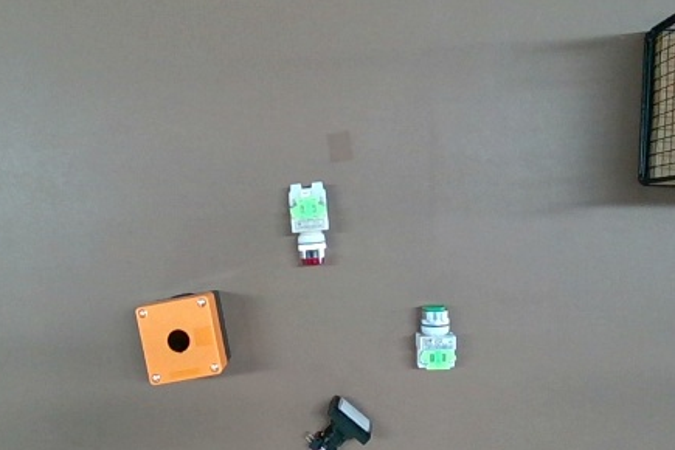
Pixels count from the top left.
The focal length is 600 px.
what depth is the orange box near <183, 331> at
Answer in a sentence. That's 0.581 m.
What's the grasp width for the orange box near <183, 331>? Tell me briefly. 0.080 m wide.
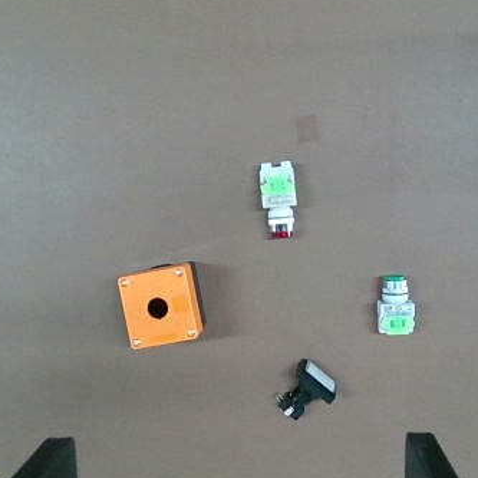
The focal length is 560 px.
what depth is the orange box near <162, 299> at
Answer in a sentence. That's 0.581 m.
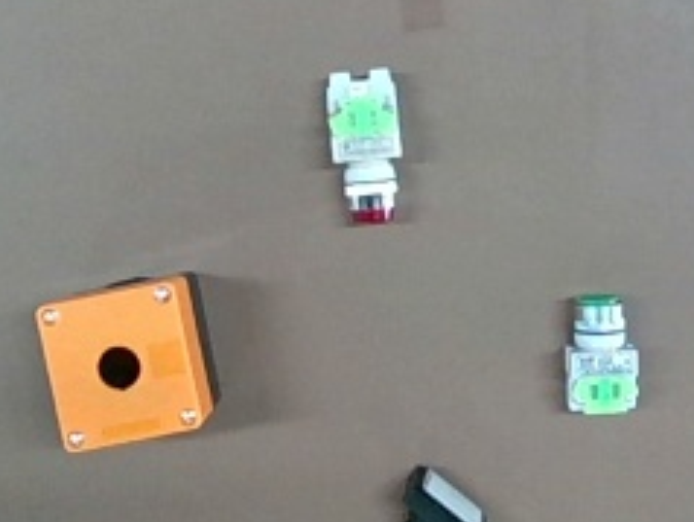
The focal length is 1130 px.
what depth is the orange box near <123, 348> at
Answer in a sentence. That's 0.578 m.
